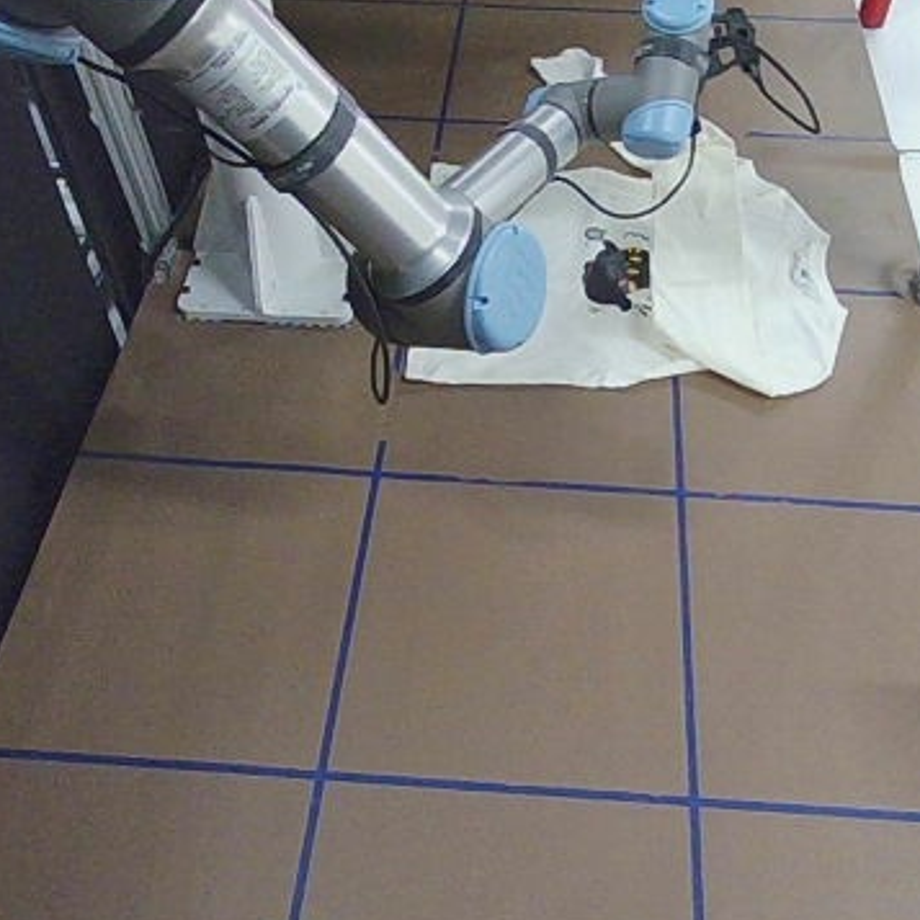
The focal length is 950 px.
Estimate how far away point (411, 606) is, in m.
1.14
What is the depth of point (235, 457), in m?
1.27
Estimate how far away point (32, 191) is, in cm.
117.0
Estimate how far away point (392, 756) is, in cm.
103.4
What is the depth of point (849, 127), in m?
1.71
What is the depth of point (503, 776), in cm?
102.0
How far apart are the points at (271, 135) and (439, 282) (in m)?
0.18
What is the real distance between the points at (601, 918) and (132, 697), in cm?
56.6
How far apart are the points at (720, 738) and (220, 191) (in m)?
1.00
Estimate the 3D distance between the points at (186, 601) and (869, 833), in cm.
81.0
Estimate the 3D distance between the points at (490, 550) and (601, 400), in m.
0.29
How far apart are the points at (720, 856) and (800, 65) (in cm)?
151.7
